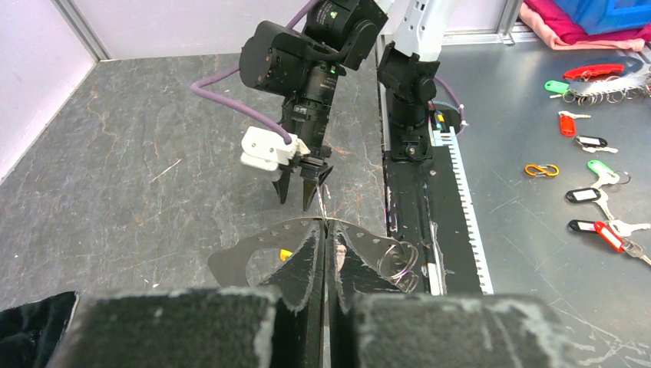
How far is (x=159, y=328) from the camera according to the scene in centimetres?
3.1

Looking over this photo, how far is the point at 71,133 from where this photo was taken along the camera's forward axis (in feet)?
2.240

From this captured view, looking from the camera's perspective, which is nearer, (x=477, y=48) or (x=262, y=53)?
(x=262, y=53)

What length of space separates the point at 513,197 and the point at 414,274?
206mm

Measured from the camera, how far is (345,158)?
583 millimetres

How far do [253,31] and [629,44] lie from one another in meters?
0.831

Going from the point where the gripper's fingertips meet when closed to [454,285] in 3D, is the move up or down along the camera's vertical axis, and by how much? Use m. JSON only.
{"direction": "down", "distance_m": 0.113}

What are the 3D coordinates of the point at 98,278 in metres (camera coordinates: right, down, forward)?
(-0.340, 0.137, 0.481)

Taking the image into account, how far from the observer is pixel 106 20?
2.644 feet

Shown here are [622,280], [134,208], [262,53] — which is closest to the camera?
[262,53]

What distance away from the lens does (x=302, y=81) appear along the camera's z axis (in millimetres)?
380

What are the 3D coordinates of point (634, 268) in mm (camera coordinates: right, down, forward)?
(397, 109, 430)

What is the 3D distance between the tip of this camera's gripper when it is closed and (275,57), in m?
0.245

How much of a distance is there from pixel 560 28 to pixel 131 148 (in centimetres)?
93.1

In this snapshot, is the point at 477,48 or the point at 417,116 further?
the point at 477,48

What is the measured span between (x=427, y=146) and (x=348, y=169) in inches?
5.59

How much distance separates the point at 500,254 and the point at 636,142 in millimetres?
340

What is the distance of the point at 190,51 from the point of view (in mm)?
863

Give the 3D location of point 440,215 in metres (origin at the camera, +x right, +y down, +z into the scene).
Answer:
(0.164, 0.046, 0.497)

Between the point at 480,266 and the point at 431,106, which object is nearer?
the point at 480,266

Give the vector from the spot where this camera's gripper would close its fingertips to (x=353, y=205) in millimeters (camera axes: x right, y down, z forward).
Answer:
(38, 14, 374)

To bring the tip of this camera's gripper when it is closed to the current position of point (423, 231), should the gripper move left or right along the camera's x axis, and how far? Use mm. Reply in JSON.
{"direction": "right", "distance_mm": 137}

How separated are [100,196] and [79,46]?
1.629 ft

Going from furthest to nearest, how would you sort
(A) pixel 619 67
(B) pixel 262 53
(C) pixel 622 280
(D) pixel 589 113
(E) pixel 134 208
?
(A) pixel 619 67
(D) pixel 589 113
(E) pixel 134 208
(C) pixel 622 280
(B) pixel 262 53

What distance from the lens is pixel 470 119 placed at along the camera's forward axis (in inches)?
24.28

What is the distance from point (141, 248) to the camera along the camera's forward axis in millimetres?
506

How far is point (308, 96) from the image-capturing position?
0.392 meters
